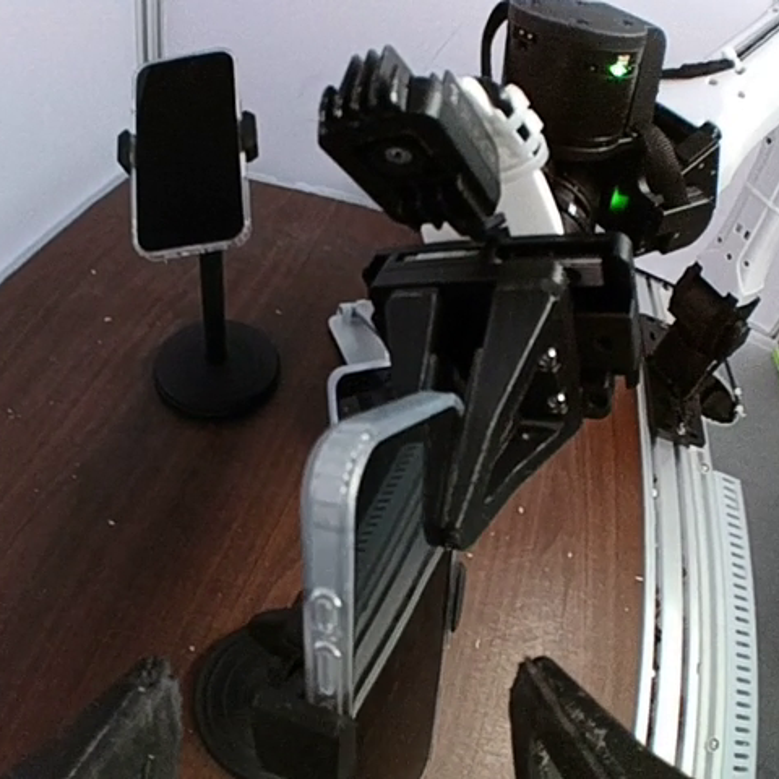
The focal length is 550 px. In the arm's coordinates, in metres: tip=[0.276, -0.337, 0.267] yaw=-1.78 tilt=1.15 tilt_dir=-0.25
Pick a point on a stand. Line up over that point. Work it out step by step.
Stand: pixel (216, 369)
Going straight down, the gripper lands at: (340, 701)
Offset right in the image ≈ -0.090 m
Offset up in the image ≈ 0.306 m
Image right, in the arm's axes = (cos(yaw), sin(yaw)) = (cos(-1.78), sin(-1.78)) = (-0.208, -0.978)
Image up, in the arm's axes = (-sin(yaw), cos(yaw)) = (0.978, -0.208)
Move = offset right · image right + offset up · image up = -0.090 · (-0.208, -0.978) + 0.306 · (0.978, -0.208) = (0.318, 0.024) m
New position = tip + move = (0.276, -0.337) + (0.318, 0.024) = (0.594, -0.313) m
Distance to move = √(0.318² + 0.024²) = 0.319 m
Lined up already (within 0.02 m)? 0.319 ≥ 0.02, so no
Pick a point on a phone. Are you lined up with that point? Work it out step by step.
Phone: pixel (190, 193)
Going straight down, the gripper lands at: (340, 701)
Offset right in the image ≈ -0.092 m
Offset up in the image ≈ 0.285 m
Image right, in the arm's axes = (cos(yaw), sin(yaw)) = (cos(-1.78), sin(-1.78)) = (-0.208, -0.978)
Image up, in the arm's axes = (-sin(yaw), cos(yaw)) = (0.978, -0.208)
Move = offset right · image right + offset up · image up = -0.092 · (-0.208, -0.978) + 0.285 · (0.978, -0.208) = (0.298, 0.031) m
New position = tip + move = (0.276, -0.337) + (0.298, 0.031) = (0.574, -0.306) m
Distance to move = √(0.298² + 0.031²) = 0.300 m
Lined up (within 0.02 m)? 0.300 ≥ 0.02, so no
